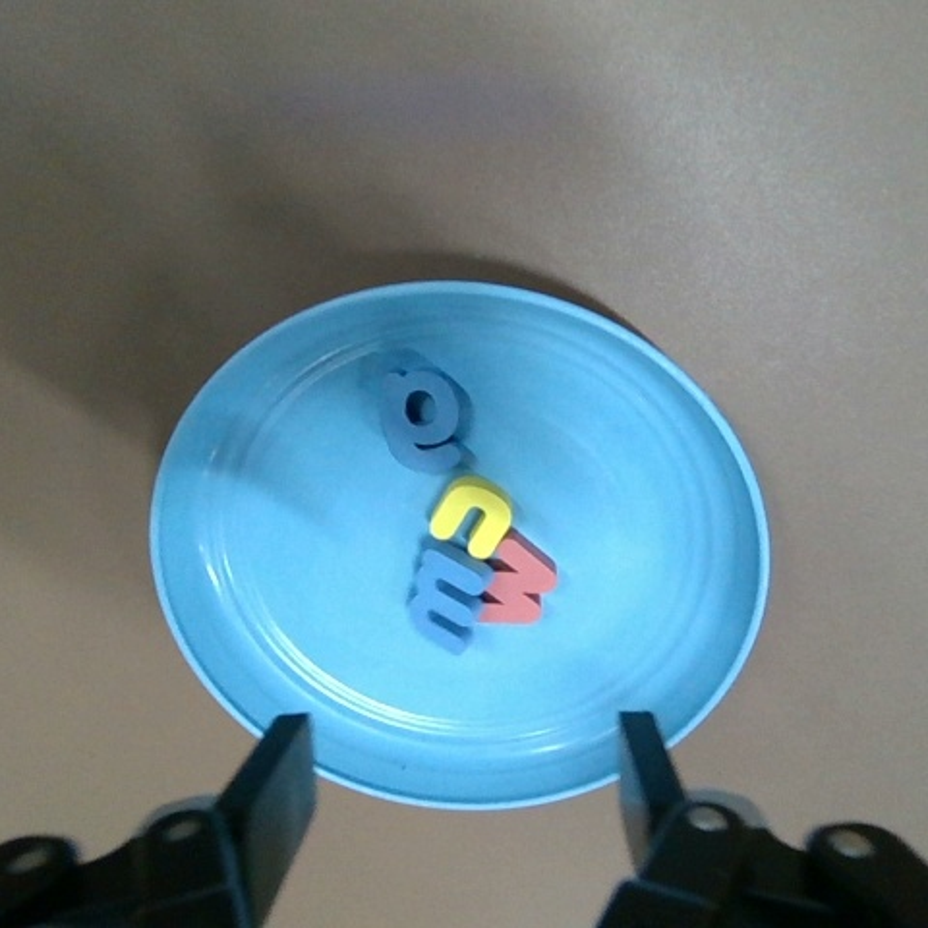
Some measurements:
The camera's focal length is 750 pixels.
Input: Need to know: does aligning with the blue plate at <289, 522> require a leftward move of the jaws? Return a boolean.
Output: True
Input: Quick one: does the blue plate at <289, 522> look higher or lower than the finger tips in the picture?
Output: In the picture, the blue plate at <289, 522> appears higher than the finger tips.
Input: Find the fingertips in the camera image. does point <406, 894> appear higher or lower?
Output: In the camera image, point <406, 894> appears lower than the fingertips.
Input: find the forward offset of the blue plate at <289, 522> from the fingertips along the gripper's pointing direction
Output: Looks like 9.3 cm.
